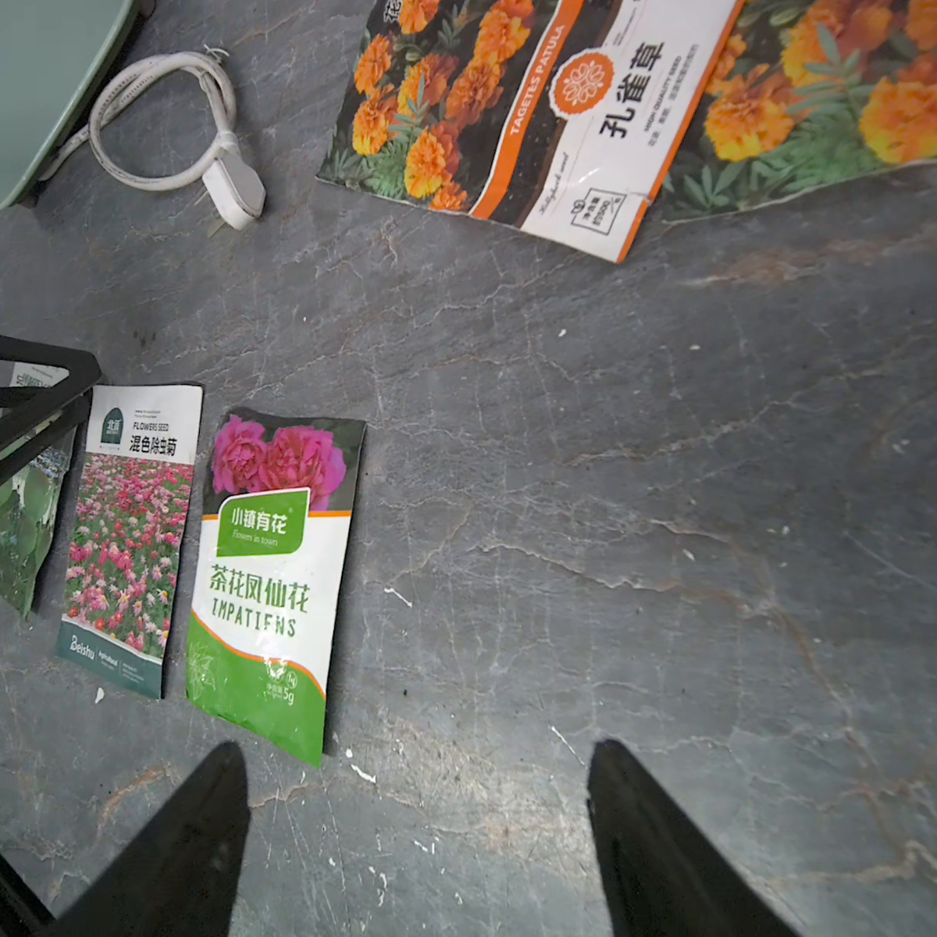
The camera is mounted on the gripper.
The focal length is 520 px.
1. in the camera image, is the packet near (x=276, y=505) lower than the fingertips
no
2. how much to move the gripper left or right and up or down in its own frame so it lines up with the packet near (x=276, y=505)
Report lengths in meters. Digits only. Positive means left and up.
[0.074, -0.046]
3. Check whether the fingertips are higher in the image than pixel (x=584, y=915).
yes
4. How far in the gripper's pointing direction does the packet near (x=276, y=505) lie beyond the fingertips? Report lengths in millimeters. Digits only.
164
